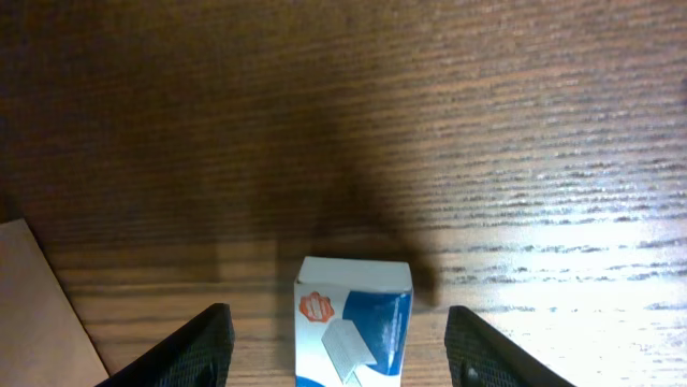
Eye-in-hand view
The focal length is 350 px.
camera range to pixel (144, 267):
11 cm
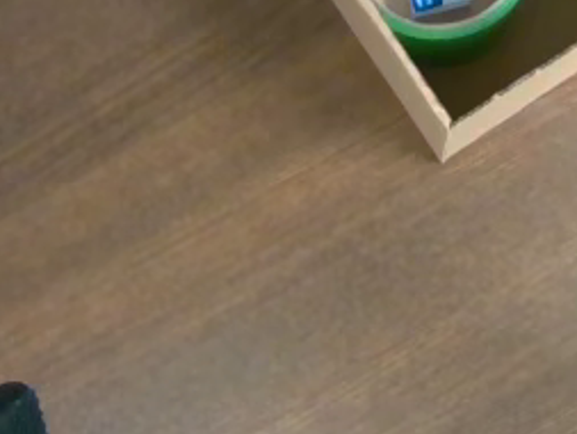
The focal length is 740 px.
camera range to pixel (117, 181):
40 cm
